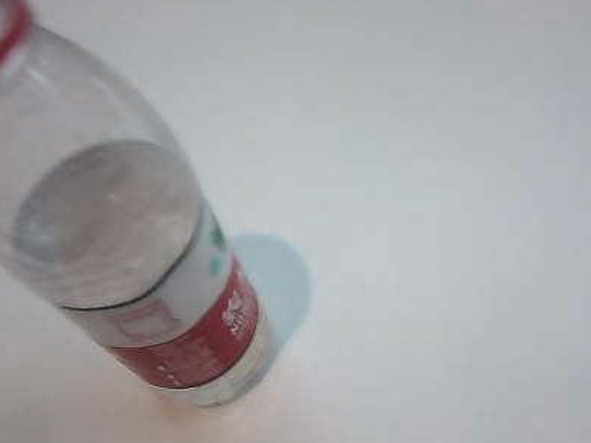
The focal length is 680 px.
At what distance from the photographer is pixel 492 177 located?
1.165ft

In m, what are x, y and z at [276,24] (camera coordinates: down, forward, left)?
(-0.122, 0.434, 0.012)

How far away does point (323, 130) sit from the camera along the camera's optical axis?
1.271ft

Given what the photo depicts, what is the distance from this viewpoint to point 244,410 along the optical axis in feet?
1.031

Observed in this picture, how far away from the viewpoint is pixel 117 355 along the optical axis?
0.247m

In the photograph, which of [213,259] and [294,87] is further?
[294,87]

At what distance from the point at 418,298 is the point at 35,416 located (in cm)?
19.8

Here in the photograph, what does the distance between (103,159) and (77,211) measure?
0.016 m

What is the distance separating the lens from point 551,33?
15.54 inches

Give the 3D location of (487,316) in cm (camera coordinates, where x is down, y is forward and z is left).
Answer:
(4.4, 31.9, -8.9)

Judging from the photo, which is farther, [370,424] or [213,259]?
[370,424]

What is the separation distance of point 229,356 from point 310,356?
65 millimetres

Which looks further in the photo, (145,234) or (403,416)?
(403,416)

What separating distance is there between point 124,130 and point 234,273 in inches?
3.20

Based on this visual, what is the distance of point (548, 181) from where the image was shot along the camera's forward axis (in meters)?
0.348

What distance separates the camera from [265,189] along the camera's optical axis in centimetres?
37.4

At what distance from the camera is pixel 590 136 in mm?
358

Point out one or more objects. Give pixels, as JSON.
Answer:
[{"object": "mineral water bottle", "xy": [86, 205]}]
